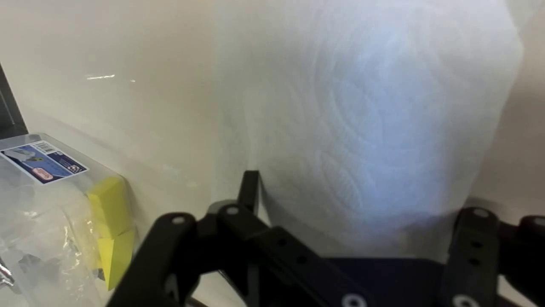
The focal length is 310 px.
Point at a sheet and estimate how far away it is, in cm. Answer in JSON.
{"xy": [383, 111], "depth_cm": 13.1}
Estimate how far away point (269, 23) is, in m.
0.15
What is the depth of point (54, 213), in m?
0.27
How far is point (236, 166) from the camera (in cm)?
21.6
